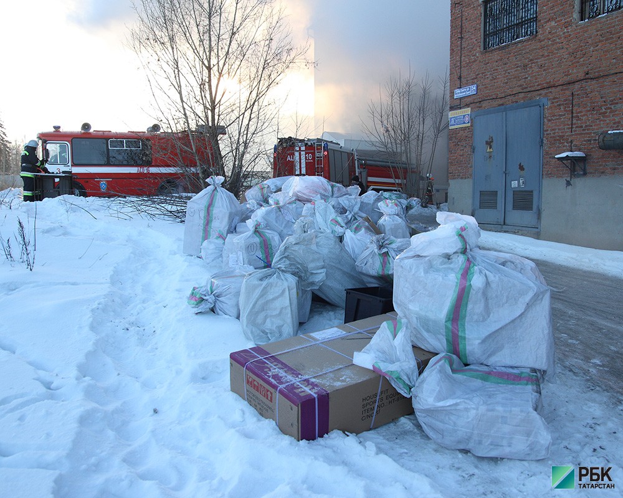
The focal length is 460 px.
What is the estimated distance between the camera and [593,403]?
249 cm

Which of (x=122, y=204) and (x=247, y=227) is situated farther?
(x=122, y=204)

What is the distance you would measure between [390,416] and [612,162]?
23.5 feet

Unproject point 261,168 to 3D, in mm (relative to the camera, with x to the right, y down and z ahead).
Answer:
(-1034, -1684, 9648)

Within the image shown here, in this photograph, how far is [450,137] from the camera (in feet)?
35.5

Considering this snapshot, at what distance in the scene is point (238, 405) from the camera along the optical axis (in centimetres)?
238

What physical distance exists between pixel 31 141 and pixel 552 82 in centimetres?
1234

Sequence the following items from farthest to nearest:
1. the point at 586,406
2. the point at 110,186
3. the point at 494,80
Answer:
the point at 110,186 → the point at 494,80 → the point at 586,406

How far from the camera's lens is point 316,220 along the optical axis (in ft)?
17.4

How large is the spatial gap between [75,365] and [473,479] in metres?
2.27

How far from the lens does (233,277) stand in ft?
12.6

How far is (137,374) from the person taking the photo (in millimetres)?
2889

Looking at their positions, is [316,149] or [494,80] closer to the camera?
[494,80]

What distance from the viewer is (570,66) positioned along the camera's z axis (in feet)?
26.1

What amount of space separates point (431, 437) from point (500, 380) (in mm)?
421

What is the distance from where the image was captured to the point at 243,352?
2.62 m

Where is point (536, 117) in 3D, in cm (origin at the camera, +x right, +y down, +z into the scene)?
(420, -246, 864)

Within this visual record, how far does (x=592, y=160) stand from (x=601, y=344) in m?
5.54

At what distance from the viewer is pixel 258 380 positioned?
2.32m

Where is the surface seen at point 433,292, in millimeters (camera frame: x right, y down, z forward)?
(625, 222, 2371)

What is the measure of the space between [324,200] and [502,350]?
13.9 ft

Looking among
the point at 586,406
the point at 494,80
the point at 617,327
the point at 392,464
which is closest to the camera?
the point at 392,464
